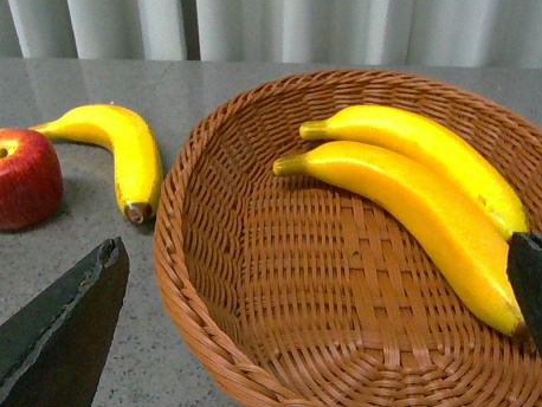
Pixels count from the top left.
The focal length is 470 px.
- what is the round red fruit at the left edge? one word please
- apple
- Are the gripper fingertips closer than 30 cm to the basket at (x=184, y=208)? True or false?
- True.
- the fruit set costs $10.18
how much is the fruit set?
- $10.18
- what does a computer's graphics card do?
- it renders the images and video that get shown on the screen.
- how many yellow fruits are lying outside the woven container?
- one
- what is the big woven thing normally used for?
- holding or carrying things
